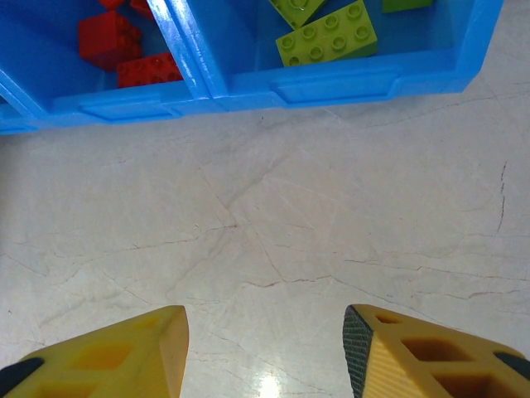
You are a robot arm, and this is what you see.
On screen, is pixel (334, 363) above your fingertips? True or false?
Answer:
False.
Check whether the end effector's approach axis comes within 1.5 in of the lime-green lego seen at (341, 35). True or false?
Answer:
false
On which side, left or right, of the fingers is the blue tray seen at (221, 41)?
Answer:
Confirmed: left.
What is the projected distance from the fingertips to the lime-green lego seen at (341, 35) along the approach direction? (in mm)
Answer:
178 mm from the fingertips.
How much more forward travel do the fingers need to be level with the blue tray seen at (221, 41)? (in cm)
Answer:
15.7 cm more.
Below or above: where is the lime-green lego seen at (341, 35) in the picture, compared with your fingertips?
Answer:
In the picture, the lime-green lego seen at (341, 35) is above the fingertips.
